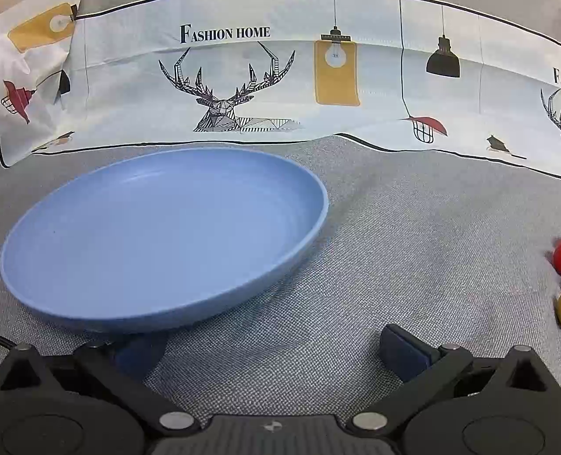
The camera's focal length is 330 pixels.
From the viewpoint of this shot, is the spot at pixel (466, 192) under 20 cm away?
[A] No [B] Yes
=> A
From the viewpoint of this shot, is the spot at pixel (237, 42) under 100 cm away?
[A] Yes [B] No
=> A
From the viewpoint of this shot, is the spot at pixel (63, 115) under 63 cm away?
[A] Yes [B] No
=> A
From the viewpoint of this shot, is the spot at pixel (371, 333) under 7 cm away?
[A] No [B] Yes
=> A
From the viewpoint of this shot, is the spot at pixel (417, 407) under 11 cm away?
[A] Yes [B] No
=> A
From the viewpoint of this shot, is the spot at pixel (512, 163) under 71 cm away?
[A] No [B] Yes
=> B
